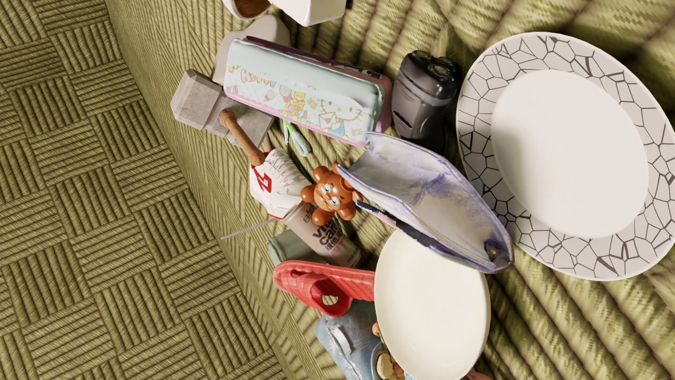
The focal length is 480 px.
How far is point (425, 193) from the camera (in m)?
0.427
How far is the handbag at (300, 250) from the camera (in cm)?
86.8
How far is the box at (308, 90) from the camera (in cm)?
56.1
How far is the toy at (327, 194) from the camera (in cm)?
71.3
